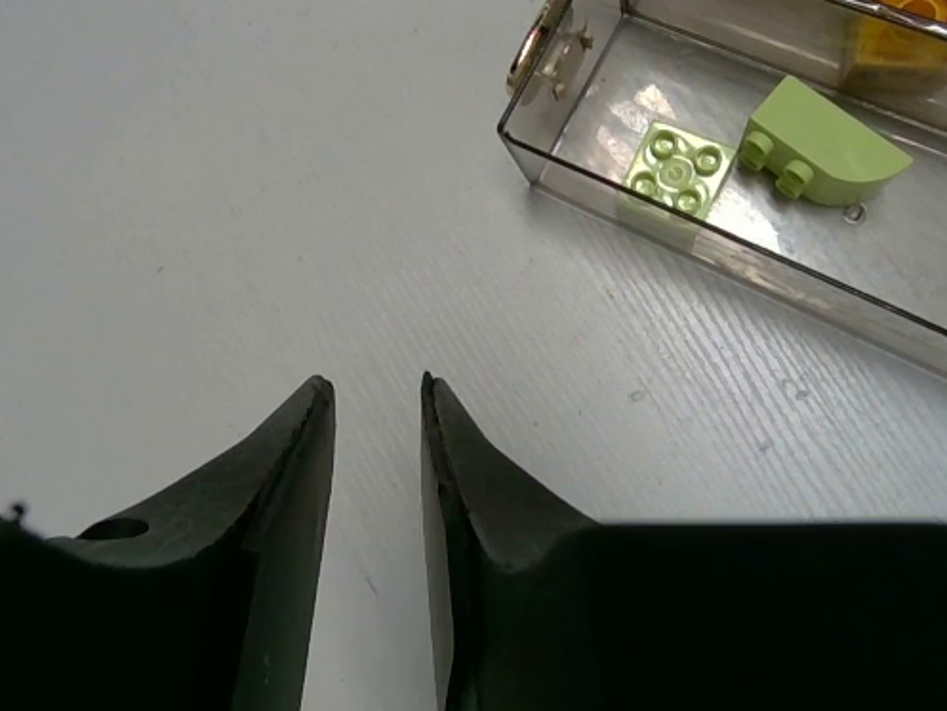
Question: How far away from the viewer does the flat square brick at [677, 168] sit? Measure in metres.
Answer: It's 0.265 metres away.

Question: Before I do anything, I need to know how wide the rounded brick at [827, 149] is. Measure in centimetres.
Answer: Best guess: 4.7 centimetres.

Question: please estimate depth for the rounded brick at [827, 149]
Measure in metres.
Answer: About 0.239 metres from the camera.

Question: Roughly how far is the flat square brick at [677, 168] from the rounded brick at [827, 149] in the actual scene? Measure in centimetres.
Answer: approx 4.8 centimetres

